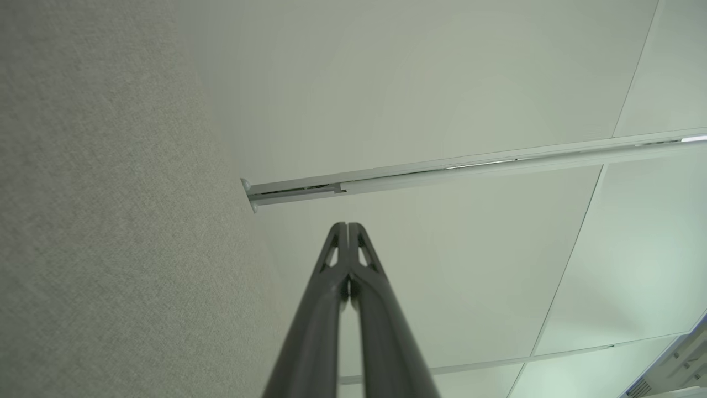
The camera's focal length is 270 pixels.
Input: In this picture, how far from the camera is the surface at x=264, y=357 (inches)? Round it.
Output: Estimated at 14 in.
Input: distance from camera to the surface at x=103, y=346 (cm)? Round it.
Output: About 15 cm from the camera.
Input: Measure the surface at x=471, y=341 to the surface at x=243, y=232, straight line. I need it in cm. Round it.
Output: Somewhere around 120 cm.
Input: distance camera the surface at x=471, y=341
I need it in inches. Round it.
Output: Close to 47 in.
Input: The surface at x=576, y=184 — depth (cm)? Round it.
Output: The camera is 80 cm from the surface at x=576, y=184.
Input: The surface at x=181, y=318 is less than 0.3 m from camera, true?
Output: yes
